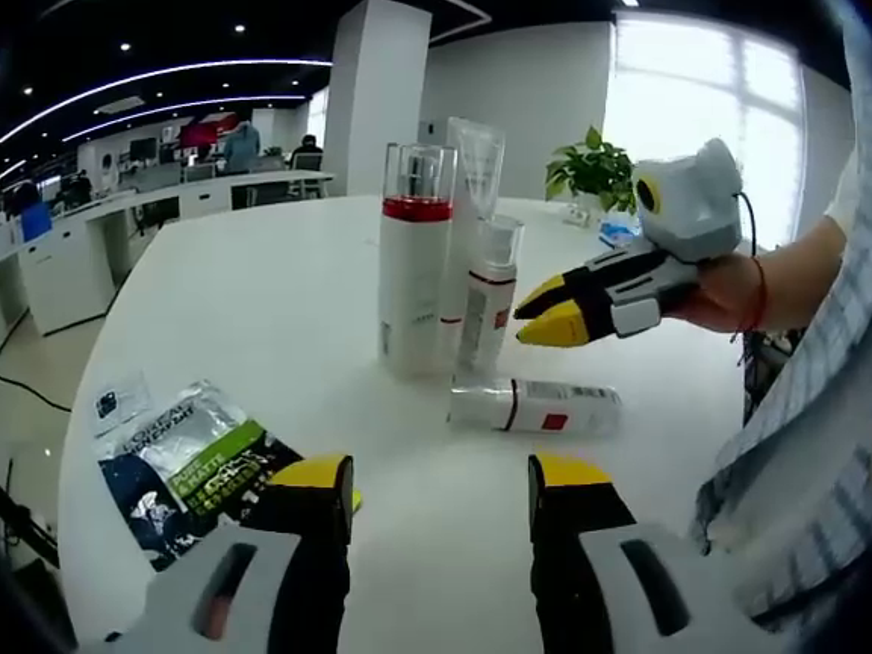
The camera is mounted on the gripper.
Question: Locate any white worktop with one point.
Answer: (239, 306)

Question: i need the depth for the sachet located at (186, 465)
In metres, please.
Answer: 0.129 m.

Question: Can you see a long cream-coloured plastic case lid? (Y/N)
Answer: N.

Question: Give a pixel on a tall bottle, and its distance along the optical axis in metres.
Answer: (414, 283), 0.205 m

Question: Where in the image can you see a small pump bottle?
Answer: (489, 314)

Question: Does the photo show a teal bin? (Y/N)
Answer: N.

